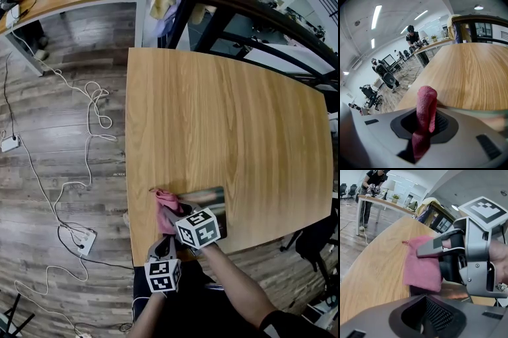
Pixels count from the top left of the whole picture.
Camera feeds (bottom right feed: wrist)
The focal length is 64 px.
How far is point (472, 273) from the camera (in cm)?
8.7
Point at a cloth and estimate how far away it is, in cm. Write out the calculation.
Pixel: (422, 266)
Opposite edges: (404, 263), (438, 263)
Size in pixels = 438 - 404 = 34 px
True size ~ 7.4 cm
Depth = focal length * true size / size in pixels = 64 * 7.4 / 34 = 13.9 cm
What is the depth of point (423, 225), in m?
0.555
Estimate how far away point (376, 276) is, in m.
0.091
